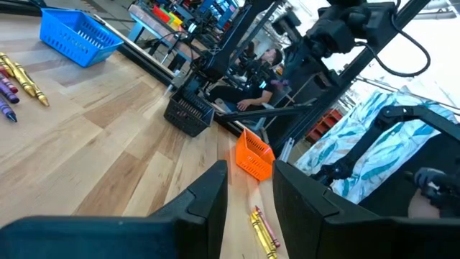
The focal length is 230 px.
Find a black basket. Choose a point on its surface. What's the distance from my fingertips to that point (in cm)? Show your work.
Where the fingertips would meet: pixel (253, 172), depth: about 11.0 cm
Black basket: pixel (189, 112), depth: about 52.6 cm
Ahead = object depth - fingertip depth = 52.6 - 11.0 = 41.6 cm
Right of the fingertips: about -10.6 cm
Down from the fingertips: about -6.1 cm
Straight-line distance = sqrt(ahead^2 + right^2 + down^2) = sqrt(41.6^2 + (-10.6)^2 + (-6.1)^2) = 43.4 cm
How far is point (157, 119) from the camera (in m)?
0.518
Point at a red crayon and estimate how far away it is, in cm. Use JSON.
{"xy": [257, 209], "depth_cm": 48.6}
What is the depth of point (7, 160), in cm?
23.5
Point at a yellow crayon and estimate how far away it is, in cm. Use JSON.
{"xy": [42, 98], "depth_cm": 32.4}
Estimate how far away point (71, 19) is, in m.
0.513
